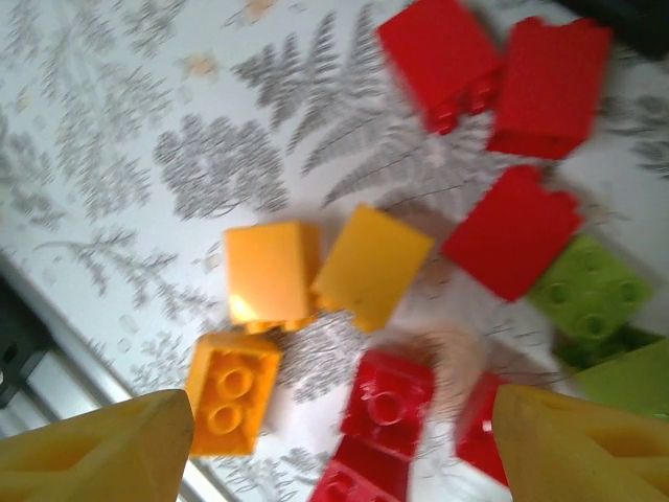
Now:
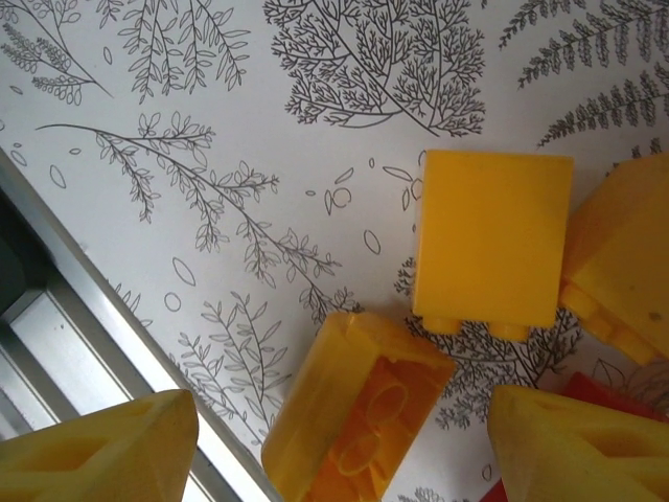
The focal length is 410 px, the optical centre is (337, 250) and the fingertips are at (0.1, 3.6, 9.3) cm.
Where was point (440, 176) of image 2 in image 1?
[232, 244]
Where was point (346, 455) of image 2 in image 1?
[215, 418]
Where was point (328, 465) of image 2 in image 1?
[203, 426]
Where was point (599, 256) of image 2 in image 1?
[322, 274]
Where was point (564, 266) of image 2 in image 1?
[309, 282]
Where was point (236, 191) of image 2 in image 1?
[153, 267]
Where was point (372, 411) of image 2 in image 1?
[224, 387]
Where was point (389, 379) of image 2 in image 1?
[231, 365]
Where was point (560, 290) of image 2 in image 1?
[312, 297]
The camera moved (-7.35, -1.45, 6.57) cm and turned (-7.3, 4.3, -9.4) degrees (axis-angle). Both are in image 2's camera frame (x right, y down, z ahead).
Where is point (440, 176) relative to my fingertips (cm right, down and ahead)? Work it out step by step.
Match in image 1: (232, 244)
Lens distortion: small
With the camera's turn undone = (232, 244) rotated by (7.3, -4.3, 9.4) degrees = (204, 170)
Shift in x = 204 - 440 = -236 px
Pixels from centre = 204 - 337 = -133 px
Depth = (focal length * move right - pixels from centre * move ahead) / shift = (410 * (-7.35) - (-133) * 6.57) / (-236) = (-3013.5 - (-873.81)) / (-236) = -2139.69 / (-236) = 9.1 cm
Right of the camera = (x - centre x) * depth / focal length = (440 - 337) * 9.1 / 410 = 2.3 cm
Down from the camera = (y - centre y) * depth / focal length = (176 - 250) * 9.1 / 410 = -1.6 cm
Offset = (right, down, depth) - fingertips = (2.3, -1.6, 9.1) - (0.1, 3.6, 9.3) = (2.2, -5.2, -0.2) cm
Would the fingertips close on that exact spot? no
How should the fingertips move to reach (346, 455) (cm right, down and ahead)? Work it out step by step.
Match in image 1: (215, 418)
Lens distortion: small
With the camera's turn undone = (215, 418) rotated by (7.3, -4.3, 9.4) degrees = (165, 340)
Shift in x = 165 - 346 = -181 px
Pixels from centre = 165 - 337 = -172 px
Depth = (focal length * move right - pixels from centre * move ahead) / shift = (410 * (-7.35) - (-172) * 6.57) / (-181) = (-3013.5 - (-1130.04)) / (-181) = -1883.46 / (-181) = 10.4 cm
Right of the camera = (x - centre x) * depth / focal length = (346 - 337) * 10.4 / 410 = 0.2 cm
Down from the camera = (y - centre y) * depth / focal length = (455 - 250) * 10.4 / 410 = 5.2 cm
Offset = (right, down, depth) - fingertips = (0.2, 5.2, 10.4) - (0.1, 3.6, 9.3) = (0.1, 1.6, 1.1) cm
Would the fingertips close on that exact spot? no
